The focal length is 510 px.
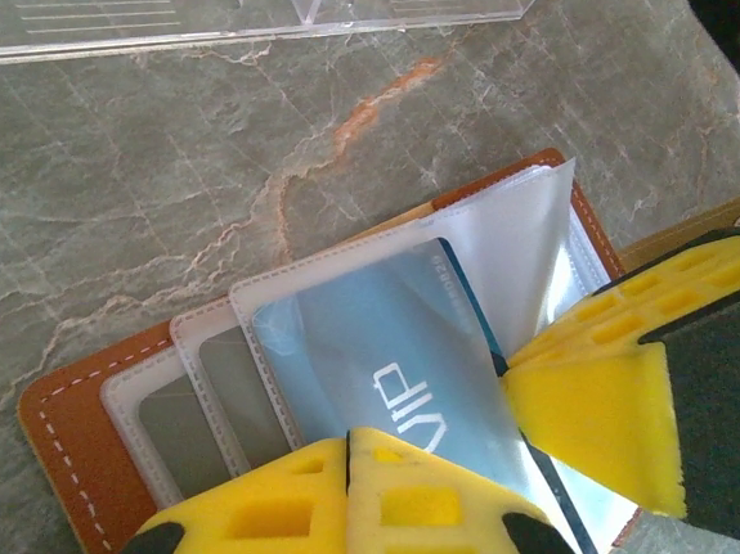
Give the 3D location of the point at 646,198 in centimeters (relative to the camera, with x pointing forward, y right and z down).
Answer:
(19.8, 10.7, -3.0)

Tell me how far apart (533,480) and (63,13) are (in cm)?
14.5

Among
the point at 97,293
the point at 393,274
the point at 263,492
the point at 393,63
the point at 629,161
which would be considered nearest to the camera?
the point at 263,492

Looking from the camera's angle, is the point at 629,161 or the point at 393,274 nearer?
the point at 393,274

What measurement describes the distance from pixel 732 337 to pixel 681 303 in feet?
0.057

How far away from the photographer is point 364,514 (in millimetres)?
64

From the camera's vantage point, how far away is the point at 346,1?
0.144 metres

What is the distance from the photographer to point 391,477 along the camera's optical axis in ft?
0.243

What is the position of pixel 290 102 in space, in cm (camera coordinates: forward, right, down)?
(12.6, -2.0, -4.4)

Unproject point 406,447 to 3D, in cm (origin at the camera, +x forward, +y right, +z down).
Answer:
(8.5, 0.6, 2.9)

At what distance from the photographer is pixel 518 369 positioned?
119 millimetres

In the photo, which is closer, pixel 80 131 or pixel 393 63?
pixel 80 131

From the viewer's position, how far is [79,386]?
85 mm

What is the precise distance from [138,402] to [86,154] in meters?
0.050

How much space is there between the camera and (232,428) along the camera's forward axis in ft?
0.306

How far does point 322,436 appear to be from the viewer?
0.098 m

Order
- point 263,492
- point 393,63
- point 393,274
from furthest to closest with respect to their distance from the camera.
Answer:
point 393,63 > point 393,274 > point 263,492

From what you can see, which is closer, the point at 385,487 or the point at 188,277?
the point at 385,487

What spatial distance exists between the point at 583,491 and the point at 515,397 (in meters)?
0.032

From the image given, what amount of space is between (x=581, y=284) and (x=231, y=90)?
0.113 meters

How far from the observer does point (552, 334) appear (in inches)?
4.98

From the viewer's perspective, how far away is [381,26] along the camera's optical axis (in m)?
0.149
